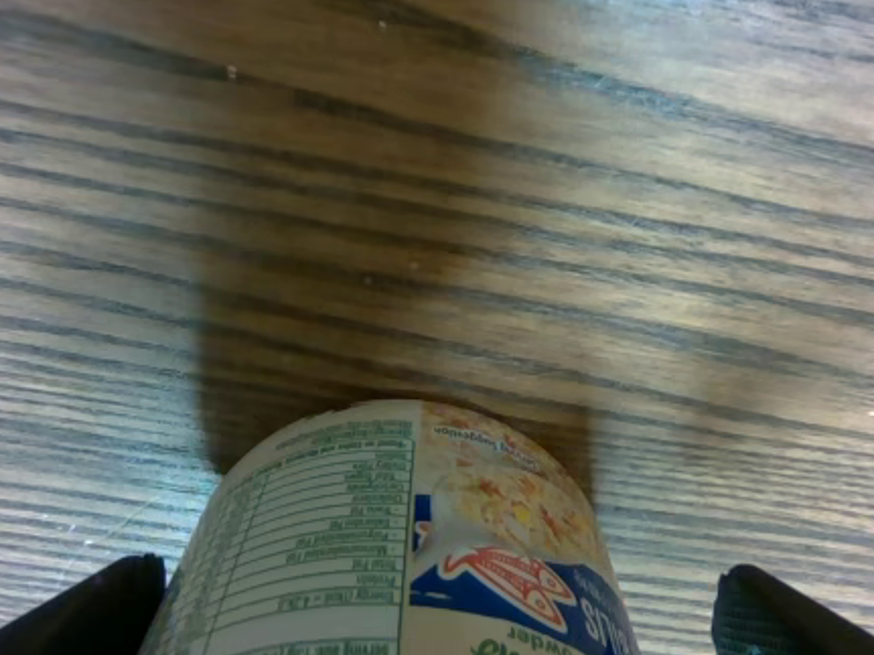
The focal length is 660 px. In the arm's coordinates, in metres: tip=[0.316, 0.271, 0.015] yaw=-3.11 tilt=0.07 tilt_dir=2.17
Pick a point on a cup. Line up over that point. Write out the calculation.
Cup: at (406, 530)
Where the gripper would land: (437, 503)
Gap right in the picture ~ -0.004 m
Gap up in the picture ~ 0.024 m, ignoring height (the point only appears below the landing spot because of the viewpoint)
Picture right, in the arm's axes = (cos(yaw), sin(yaw)) = (cos(-3.11), sin(-3.11)) = (-1.000, -0.032)
Picture up, in the arm's axes = (-sin(yaw), cos(yaw)) = (0.032, -1.000)
Move = gap right * picture right + gap up * picture up = -0.004 * (-1.000, -0.032) + 0.024 * (0.032, -1.000) = (0.005, -0.024) m
Target = tip + move = (0.316, 0.271) + (0.005, -0.024) = (0.321, 0.247) m
Length of the move = sqrt(0.005**2 + (-0.024)**2) = 0.025 m
Lined up already (within 0.02 m)? 0.025 >= 0.02, so no
